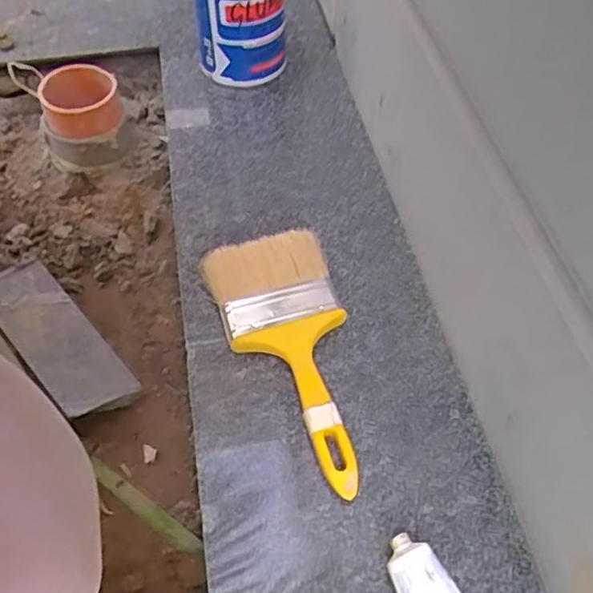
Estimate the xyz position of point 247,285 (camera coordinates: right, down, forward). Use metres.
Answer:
(-0.040, -0.009, 0.509)

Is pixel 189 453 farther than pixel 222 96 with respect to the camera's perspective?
No

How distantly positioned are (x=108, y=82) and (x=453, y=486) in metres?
0.540

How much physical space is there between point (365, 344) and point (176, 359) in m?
0.208

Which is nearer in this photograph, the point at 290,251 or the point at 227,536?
the point at 227,536

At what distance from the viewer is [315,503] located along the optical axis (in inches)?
16.96

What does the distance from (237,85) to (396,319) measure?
348 mm

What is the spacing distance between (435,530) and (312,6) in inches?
27.14

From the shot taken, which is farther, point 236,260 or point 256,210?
point 256,210

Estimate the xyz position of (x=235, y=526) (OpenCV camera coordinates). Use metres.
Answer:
(-0.041, 0.156, 0.419)

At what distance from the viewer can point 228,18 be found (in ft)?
2.072

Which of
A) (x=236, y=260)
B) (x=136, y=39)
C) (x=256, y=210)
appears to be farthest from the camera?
(x=136, y=39)

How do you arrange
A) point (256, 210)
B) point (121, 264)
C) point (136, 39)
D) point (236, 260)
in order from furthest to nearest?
point (136, 39)
point (121, 264)
point (256, 210)
point (236, 260)

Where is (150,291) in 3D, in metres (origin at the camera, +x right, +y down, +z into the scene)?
(-0.155, -0.006, 0.654)

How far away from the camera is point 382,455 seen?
0.452 metres

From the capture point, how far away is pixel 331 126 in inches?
25.90

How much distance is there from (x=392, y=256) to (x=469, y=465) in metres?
0.199

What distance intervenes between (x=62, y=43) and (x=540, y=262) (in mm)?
661

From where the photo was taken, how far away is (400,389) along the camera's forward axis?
48.6 cm

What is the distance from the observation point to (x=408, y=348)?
507 millimetres

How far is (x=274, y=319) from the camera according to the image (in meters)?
0.493

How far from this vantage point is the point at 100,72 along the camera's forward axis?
2.235 feet

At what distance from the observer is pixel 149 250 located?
0.665m
